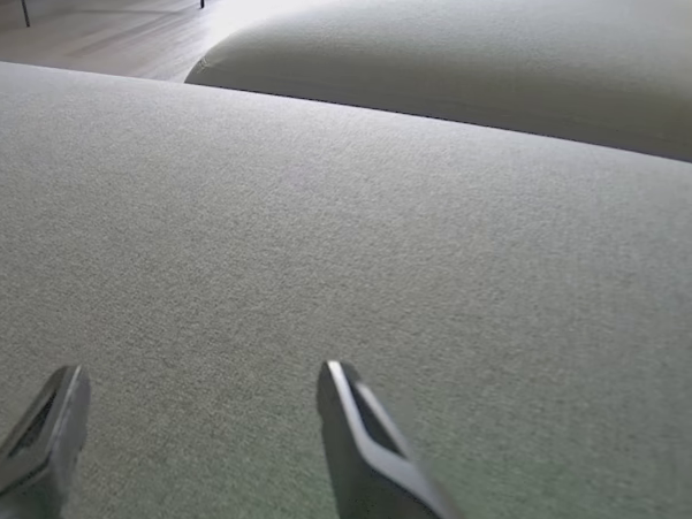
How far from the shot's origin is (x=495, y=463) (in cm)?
15.3

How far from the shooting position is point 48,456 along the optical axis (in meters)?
0.075

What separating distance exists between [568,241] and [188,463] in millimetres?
172

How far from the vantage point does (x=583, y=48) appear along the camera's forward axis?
0.616 meters

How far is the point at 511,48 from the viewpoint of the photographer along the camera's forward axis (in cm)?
60.4

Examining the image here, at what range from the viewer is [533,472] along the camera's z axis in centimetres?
15.2

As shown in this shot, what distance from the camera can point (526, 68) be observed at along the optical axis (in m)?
0.578

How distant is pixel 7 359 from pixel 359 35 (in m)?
0.544

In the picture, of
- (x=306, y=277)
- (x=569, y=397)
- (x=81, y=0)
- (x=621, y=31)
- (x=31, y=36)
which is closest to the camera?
(x=569, y=397)

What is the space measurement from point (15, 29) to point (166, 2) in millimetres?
679

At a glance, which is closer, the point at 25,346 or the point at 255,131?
the point at 25,346

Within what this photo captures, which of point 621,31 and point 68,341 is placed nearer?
point 68,341

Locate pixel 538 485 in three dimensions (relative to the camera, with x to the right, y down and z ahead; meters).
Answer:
(0.047, 0.056, 0.150)

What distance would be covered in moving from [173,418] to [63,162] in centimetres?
17.7

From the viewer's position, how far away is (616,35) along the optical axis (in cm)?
66.4

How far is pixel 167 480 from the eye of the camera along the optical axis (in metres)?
0.134

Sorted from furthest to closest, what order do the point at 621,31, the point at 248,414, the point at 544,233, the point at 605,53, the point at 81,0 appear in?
the point at 81,0
the point at 621,31
the point at 605,53
the point at 544,233
the point at 248,414

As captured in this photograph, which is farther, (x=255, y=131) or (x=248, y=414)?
(x=255, y=131)

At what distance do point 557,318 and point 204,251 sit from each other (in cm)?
12.2

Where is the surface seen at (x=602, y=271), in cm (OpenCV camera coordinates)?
(8.8, 0.5, 23.1)

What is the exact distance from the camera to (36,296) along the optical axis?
0.599ft

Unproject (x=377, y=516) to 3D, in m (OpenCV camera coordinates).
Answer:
(0.005, 0.036, 0.079)

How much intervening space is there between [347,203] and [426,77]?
0.358 m
